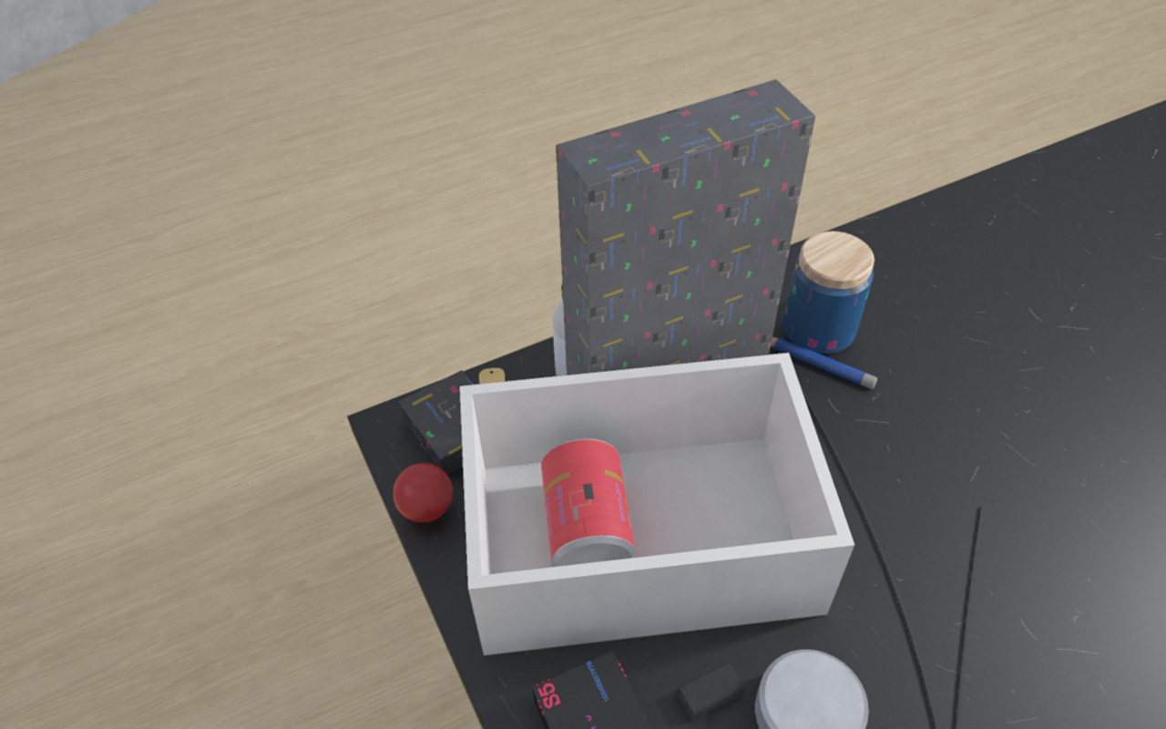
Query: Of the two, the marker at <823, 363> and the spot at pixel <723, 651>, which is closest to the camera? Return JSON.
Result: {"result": "spot at pixel <723, 651>"}
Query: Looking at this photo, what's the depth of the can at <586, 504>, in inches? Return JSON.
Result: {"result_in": 32.2}
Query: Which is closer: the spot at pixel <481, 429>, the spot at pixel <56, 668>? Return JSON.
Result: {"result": "spot at pixel <481, 429>"}
